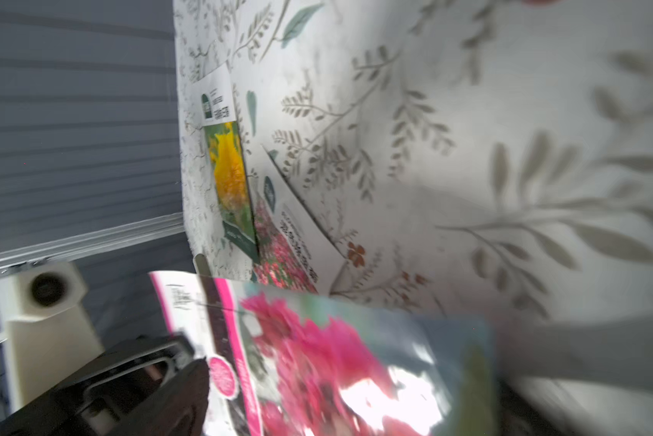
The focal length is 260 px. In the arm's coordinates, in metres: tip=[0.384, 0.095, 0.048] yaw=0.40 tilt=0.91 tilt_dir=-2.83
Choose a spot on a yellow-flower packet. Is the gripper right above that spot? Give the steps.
Yellow-flower packet: at (230, 180)
Spot straight below the gripper: (406, 325)
Offset right in the image ~ -0.237 m
Offset up in the image ~ 0.019 m
Image right, in the arm's axes = (cos(yaw), sin(yaw)) = (cos(0.40), sin(0.40)) = (0.921, 0.389)
Image up, in the arm's axes = (-sin(yaw), cos(yaw)) = (-0.389, 0.921)
Move = offset right * image right + offset up * image up = -0.237 * (0.921, 0.389) + 0.019 * (-0.389, 0.921) = (-0.226, -0.075) m
Goal = tip + move = (0.384, 0.095) + (-0.226, -0.075) = (0.158, 0.020) m
Distance to move = sqrt((-0.226)**2 + (-0.075)**2) = 0.238 m
Lined up (within 0.02 m)? 0.238 >= 0.02, so no
